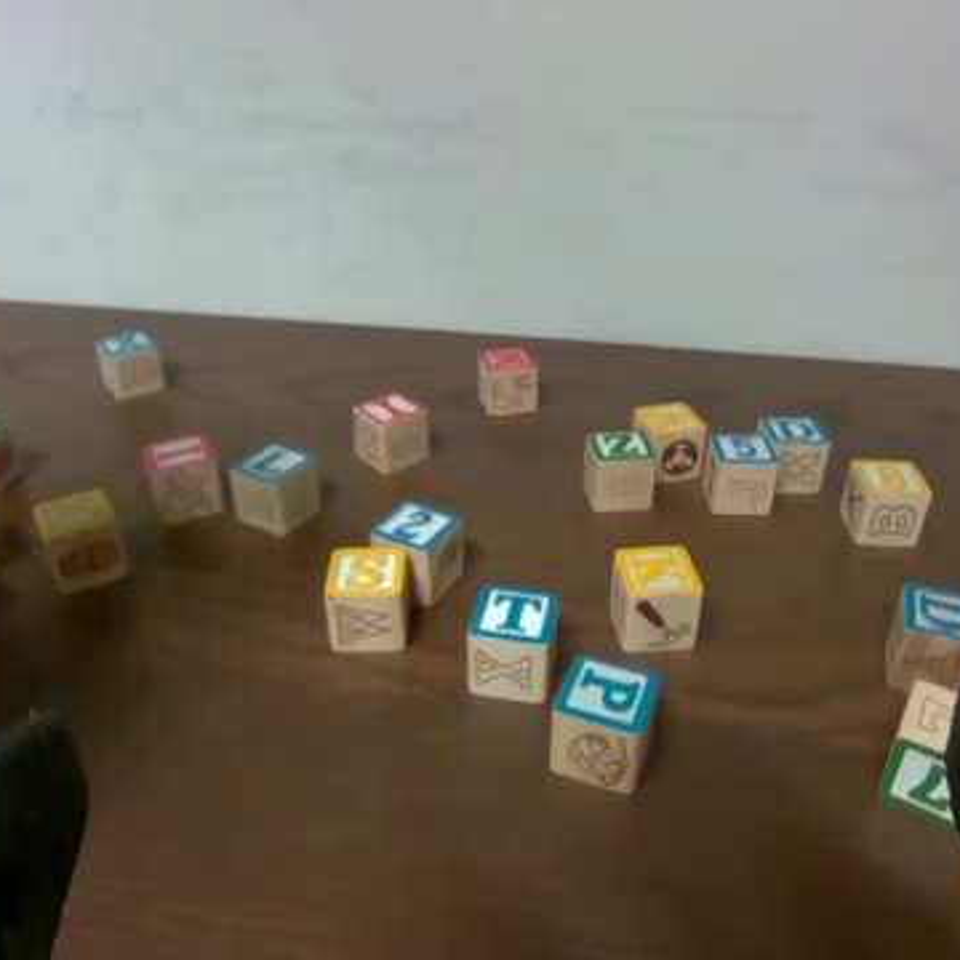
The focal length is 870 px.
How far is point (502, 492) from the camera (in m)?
0.449
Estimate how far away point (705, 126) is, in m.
0.531
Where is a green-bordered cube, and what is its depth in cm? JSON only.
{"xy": [617, 449], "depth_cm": 42.2}
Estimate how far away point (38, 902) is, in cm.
8.4
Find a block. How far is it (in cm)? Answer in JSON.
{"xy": [606, 702], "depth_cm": 28.1}
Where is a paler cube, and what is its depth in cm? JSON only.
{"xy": [273, 476], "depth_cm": 39.9}
